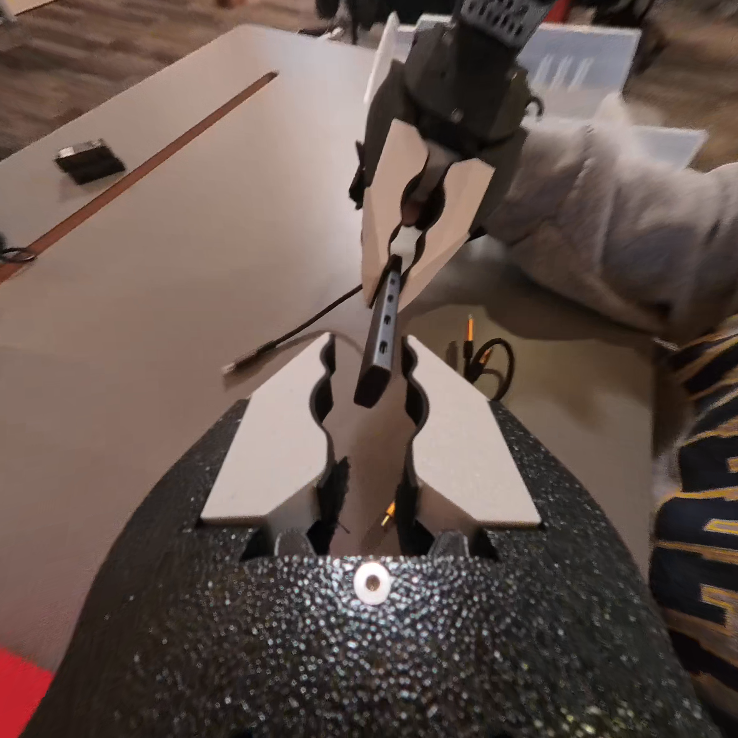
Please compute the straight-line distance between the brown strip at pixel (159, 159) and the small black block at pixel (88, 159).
Around 72 millimetres
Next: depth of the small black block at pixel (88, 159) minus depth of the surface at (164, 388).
Around 107 millimetres
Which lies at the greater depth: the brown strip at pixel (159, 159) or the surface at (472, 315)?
The brown strip at pixel (159, 159)
